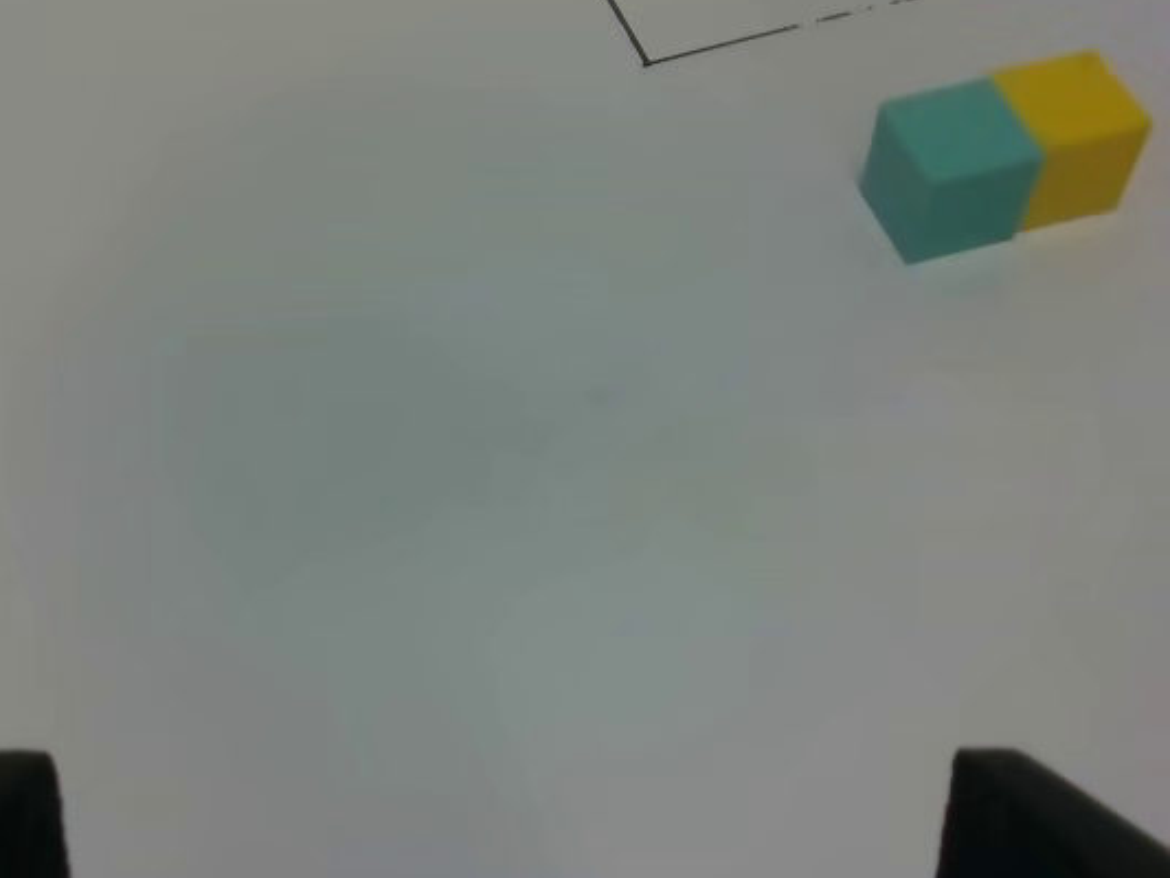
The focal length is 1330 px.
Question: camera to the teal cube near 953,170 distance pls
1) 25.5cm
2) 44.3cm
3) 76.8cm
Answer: 2)

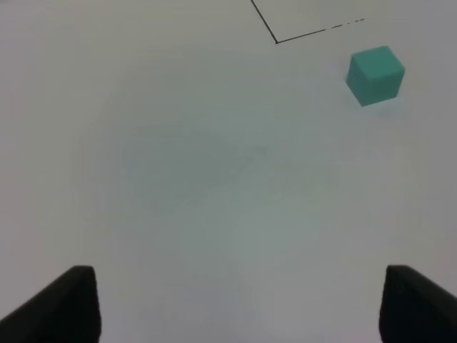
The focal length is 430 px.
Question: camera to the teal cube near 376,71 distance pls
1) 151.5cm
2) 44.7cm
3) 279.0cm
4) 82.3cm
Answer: 2)

